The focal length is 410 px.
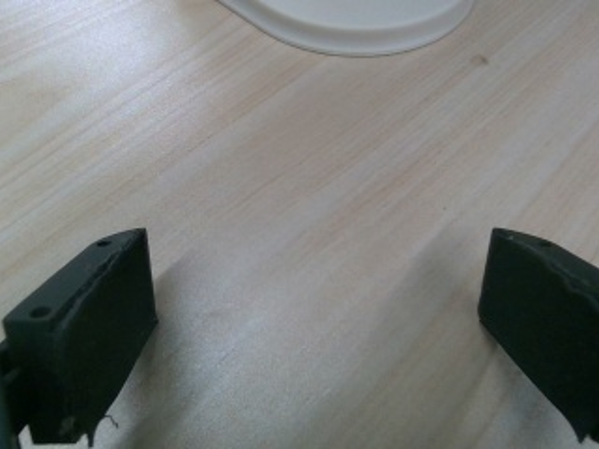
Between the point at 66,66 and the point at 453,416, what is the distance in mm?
167

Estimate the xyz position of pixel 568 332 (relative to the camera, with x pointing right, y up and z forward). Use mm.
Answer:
(46, -18, 71)

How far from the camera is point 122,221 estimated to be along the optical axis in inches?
4.59

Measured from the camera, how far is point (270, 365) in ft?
0.330

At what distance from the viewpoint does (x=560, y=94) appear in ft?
0.489

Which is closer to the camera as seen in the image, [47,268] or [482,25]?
[47,268]

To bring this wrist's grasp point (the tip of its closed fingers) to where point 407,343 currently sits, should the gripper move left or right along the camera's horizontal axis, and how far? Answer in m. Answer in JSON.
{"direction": "right", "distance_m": 0.024}

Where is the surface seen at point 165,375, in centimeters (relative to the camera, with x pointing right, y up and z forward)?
(-3.3, -3.7, 9.8)

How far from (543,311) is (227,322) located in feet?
0.231

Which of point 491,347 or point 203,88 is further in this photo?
point 203,88

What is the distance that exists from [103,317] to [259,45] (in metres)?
0.121

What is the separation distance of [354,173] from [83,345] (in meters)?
0.091

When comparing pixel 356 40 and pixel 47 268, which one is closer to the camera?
pixel 47 268

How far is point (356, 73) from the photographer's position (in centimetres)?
14.9

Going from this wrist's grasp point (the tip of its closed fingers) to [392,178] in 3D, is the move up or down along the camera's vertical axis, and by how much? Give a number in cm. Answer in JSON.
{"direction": "up", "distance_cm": 2.2}

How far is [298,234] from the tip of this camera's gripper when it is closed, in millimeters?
7

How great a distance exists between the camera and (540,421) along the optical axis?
0.099 meters

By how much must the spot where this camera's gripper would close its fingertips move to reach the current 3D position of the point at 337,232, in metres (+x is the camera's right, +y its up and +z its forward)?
(0.008, 0.005, 0.005)

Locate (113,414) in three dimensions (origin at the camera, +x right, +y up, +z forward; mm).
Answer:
(-44, -45, 93)

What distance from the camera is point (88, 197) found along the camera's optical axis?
12.0cm

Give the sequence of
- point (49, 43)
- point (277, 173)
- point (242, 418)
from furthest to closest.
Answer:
point (49, 43), point (277, 173), point (242, 418)

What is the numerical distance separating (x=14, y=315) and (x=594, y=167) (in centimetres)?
16.0

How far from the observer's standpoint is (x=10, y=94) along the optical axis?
13.7 cm

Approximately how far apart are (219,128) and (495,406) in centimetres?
11.1

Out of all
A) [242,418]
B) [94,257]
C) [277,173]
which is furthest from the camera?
[277,173]

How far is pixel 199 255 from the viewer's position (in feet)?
0.371

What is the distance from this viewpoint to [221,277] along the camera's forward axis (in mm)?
110
